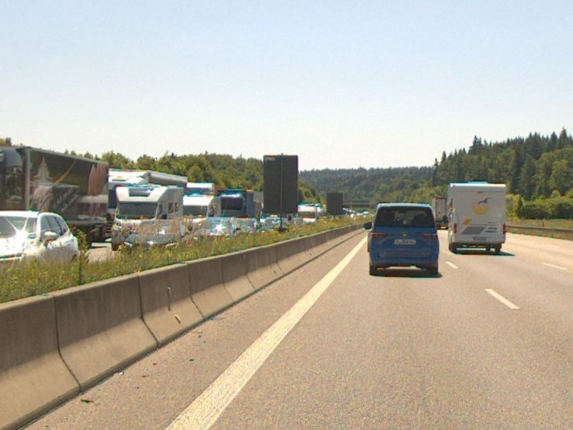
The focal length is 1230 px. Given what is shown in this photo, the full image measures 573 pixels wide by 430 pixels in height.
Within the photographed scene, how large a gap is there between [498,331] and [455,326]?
840mm

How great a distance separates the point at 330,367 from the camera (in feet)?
41.4

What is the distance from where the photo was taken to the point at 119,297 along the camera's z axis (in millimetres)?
12973

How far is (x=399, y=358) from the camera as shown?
1332 cm

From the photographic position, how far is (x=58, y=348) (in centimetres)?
1047

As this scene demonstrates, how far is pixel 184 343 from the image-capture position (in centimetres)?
1492

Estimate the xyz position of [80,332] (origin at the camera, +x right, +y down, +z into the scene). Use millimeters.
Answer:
(-1819, 998, 11180)

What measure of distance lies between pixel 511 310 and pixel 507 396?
1031 cm

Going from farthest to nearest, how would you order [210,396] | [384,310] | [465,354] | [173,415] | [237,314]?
[384,310] > [237,314] > [465,354] > [210,396] > [173,415]

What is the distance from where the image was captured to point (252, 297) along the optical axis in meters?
23.3

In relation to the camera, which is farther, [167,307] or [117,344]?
[167,307]

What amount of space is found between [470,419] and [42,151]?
142 feet

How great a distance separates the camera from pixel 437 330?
1669 cm

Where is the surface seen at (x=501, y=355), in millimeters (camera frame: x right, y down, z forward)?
(2420, 1509, 13730)

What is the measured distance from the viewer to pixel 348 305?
70.6 ft

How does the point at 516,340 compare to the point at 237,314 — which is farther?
the point at 237,314

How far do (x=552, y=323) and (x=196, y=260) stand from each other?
220 inches

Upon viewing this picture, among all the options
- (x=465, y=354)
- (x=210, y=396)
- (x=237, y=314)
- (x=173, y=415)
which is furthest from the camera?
(x=237, y=314)

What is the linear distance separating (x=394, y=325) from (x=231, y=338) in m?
2.93

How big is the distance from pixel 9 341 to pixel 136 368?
3280 millimetres

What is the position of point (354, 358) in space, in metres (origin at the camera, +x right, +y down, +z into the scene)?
(0.74, 1.50, 13.49)

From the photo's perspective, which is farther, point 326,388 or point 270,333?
point 270,333

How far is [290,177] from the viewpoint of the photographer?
44868 mm
